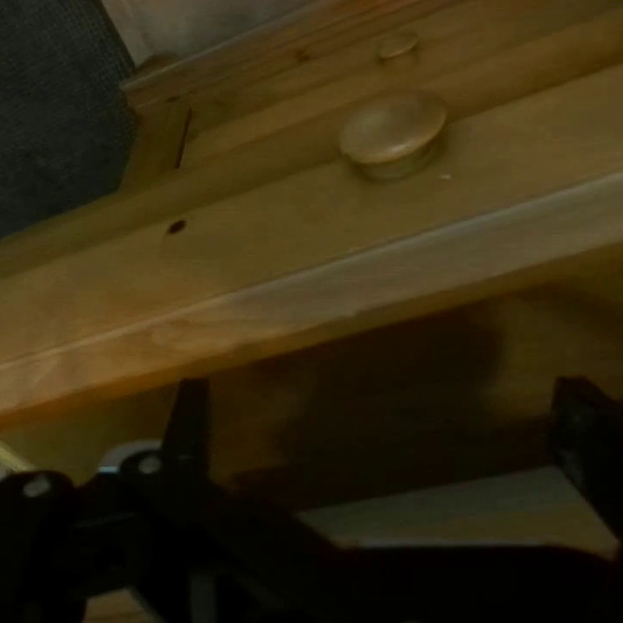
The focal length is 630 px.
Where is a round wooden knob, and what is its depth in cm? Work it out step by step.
Pixel: (395, 134)
Endpoints: (359, 170), (427, 93)
Size in pixels = sqrt((427 - 359)^2 + (170 - 93)^2) = 103 px
Actual size: about 4.3 cm
Depth = focal length * actual size / size in pixels = 630 * 4.3 / 103 = 26.3 cm
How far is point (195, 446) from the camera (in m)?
0.13
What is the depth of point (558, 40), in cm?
57.6
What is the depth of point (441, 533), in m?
0.32
